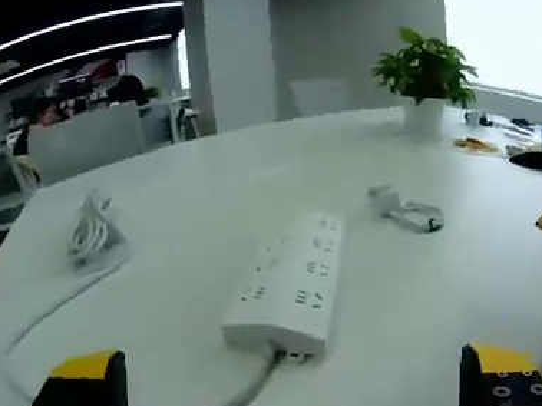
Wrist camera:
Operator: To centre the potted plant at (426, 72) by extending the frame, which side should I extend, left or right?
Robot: right
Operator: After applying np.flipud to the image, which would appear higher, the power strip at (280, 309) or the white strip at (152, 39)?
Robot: the power strip
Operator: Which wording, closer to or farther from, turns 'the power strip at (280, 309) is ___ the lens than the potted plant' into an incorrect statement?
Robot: farther from
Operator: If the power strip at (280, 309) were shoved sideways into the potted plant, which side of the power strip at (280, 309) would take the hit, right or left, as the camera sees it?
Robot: right
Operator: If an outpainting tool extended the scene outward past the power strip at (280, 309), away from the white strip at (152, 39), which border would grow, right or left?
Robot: right
